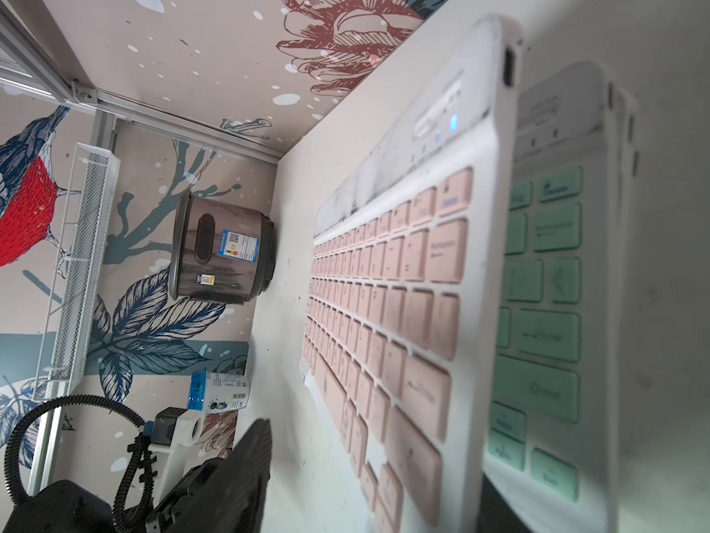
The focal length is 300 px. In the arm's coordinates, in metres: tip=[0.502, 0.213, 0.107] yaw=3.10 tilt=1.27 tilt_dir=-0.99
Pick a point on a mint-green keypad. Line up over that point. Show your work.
Mint-green keypad: at (535, 285)
Spot straight below the gripper: (526, 429)
Gap right in the picture: about 0.037 m
Gap up in the picture: about 0.045 m
Picture right, in the arm's axes = (cos(yaw), sin(yaw)) = (cos(3.10), sin(3.10)) = (-0.999, 0.042)
Picture up, in the arm's axes = (-sin(yaw), cos(yaw)) = (-0.042, -0.999)
Move = gap right * picture right + gap up * picture up = 0.037 * (-0.999, 0.042) + 0.045 * (-0.042, -0.999) = (-0.039, -0.043) m
New position = tip + move = (0.502, 0.213) + (-0.039, -0.043) = (0.463, 0.170) m
Length of the move = sqrt((-0.039)^2 + (-0.043)^2) = 0.058 m
Lined up before moving (within 0.02 m)? 0.058 >= 0.02, so no
